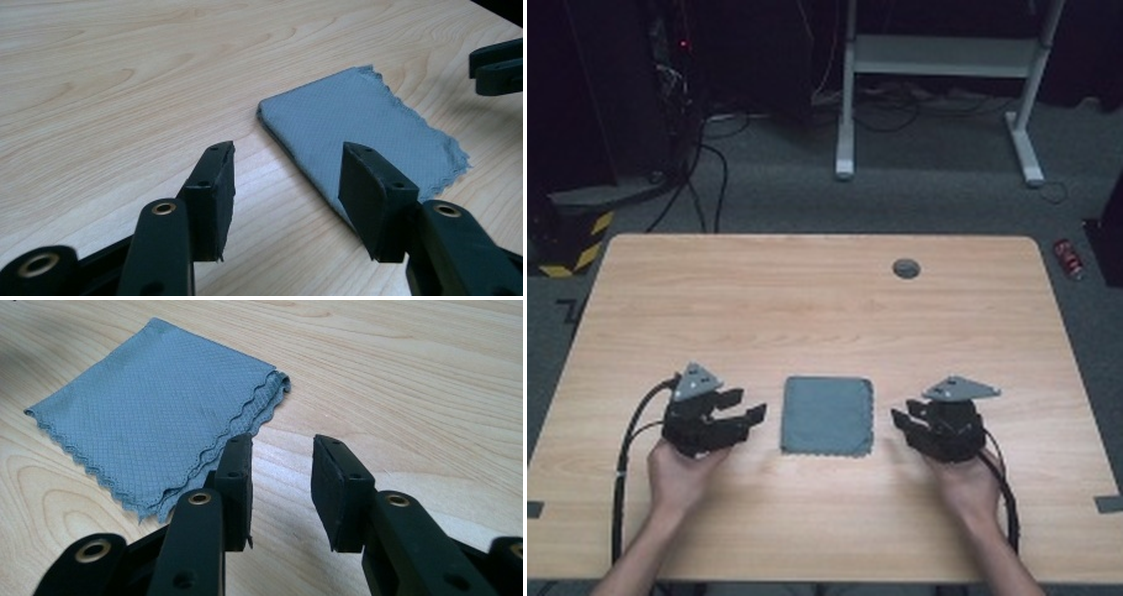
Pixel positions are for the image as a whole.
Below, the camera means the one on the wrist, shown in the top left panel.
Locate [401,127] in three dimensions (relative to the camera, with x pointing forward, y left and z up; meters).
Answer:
(0.216, -0.113, 0.017)

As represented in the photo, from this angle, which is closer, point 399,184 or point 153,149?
point 399,184

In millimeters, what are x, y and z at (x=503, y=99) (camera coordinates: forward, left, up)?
(269, -245, 50)

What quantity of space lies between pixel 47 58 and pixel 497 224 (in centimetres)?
33.9

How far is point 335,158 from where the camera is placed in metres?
0.18

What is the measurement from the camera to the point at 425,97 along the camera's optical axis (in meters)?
0.25

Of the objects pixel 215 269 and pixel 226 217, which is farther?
pixel 215 269

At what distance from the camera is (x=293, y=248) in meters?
0.15

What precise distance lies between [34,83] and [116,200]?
112 mm

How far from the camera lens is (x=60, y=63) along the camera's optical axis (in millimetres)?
197

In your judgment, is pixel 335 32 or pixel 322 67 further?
pixel 335 32

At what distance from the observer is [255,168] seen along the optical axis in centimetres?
17.2

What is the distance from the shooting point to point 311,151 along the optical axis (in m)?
0.18

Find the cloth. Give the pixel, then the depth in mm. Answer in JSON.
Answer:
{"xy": [359, 123], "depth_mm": 211}

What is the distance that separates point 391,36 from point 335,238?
26.3cm

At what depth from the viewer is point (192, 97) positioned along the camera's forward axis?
0.654ft

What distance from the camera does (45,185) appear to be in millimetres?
143

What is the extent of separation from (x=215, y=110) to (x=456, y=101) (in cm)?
22.8
